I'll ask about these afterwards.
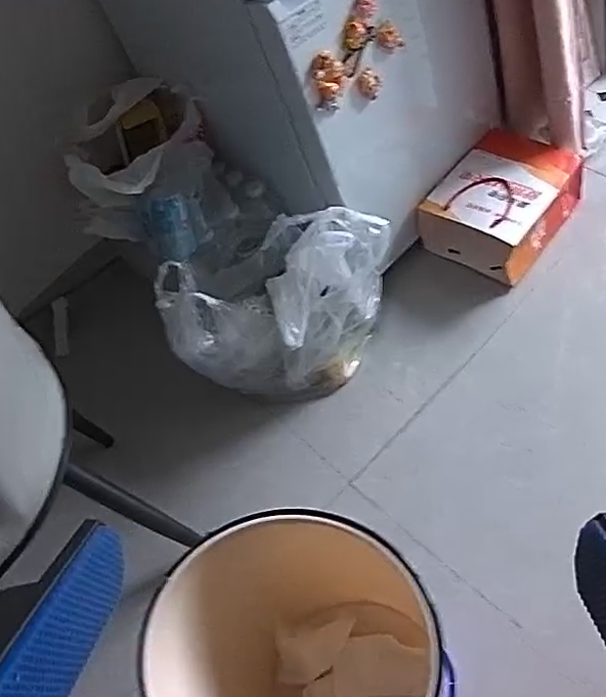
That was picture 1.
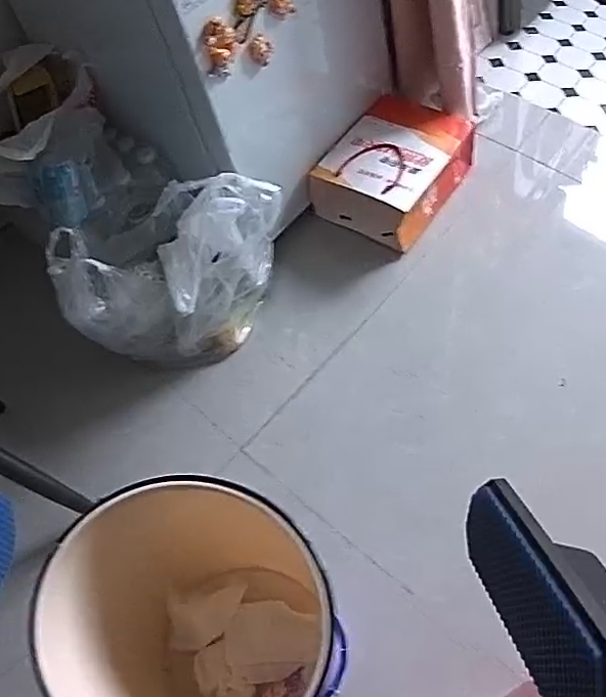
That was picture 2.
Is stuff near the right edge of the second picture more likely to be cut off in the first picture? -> yes
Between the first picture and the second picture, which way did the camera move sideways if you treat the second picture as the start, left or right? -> left
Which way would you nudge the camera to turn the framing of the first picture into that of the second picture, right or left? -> right
